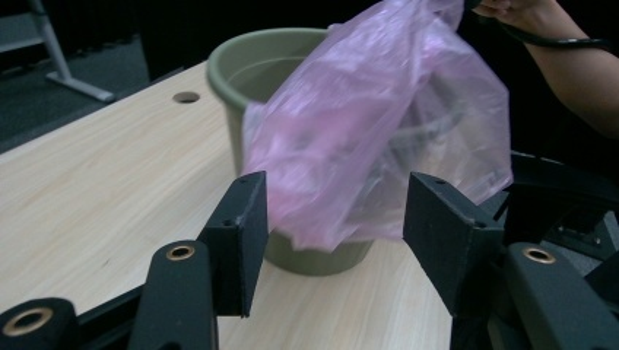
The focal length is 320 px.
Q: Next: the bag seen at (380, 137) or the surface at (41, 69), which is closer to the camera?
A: the bag seen at (380, 137)
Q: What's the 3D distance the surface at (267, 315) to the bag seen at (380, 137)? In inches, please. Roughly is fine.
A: approximately 9 inches
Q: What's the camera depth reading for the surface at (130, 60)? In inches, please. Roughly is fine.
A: approximately 87 inches
